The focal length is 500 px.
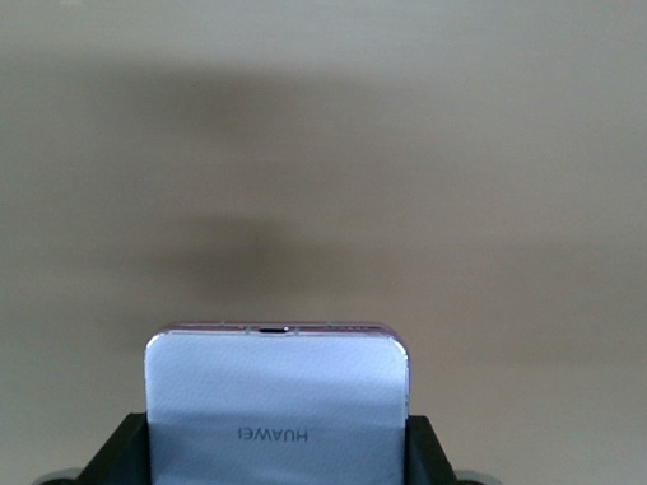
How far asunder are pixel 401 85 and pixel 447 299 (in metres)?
0.141

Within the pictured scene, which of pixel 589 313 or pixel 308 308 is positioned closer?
pixel 308 308

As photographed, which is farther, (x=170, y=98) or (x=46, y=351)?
(x=46, y=351)

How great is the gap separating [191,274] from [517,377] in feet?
0.797

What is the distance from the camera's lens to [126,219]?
28.2 cm

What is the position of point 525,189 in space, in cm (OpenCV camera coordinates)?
(12.0, -3.2, 29.8)

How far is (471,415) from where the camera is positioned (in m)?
0.373

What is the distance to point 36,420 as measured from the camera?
337 mm

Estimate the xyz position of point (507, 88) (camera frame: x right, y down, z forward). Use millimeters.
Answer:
(100, -84, 272)

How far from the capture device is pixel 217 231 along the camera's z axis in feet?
0.953

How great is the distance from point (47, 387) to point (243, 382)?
0.261 m

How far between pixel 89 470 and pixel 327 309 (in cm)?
21.1

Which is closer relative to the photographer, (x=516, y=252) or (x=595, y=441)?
(x=516, y=252)

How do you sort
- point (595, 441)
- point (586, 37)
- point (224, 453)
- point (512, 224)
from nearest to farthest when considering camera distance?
point (224, 453) < point (586, 37) < point (512, 224) < point (595, 441)

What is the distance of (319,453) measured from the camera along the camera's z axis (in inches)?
5.30

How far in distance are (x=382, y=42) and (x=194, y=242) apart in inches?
6.04

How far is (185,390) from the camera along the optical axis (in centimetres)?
13.4

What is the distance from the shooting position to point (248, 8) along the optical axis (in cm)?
24.3

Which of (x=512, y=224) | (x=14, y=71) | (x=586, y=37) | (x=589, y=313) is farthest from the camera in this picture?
(x=589, y=313)

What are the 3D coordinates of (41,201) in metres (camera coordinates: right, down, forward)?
(-0.159, -0.023, 0.272)

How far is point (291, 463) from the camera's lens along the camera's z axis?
0.135m

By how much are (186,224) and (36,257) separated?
0.303ft

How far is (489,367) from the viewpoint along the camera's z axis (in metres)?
0.354
